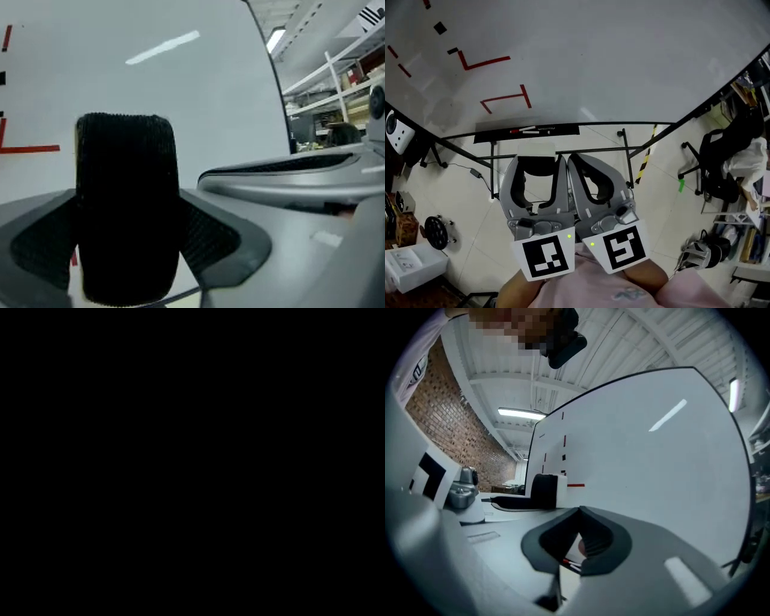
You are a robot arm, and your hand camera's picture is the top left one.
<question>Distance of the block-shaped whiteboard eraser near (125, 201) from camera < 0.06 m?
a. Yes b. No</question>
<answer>b</answer>
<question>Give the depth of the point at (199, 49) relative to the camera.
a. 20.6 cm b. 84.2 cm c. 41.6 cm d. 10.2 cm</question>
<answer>c</answer>
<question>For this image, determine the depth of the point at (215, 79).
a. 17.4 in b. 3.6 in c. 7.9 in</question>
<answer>a</answer>
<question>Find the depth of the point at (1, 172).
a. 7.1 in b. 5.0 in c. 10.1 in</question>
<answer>a</answer>
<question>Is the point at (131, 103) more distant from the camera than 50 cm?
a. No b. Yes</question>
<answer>a</answer>
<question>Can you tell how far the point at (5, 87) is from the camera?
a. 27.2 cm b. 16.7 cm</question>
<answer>b</answer>
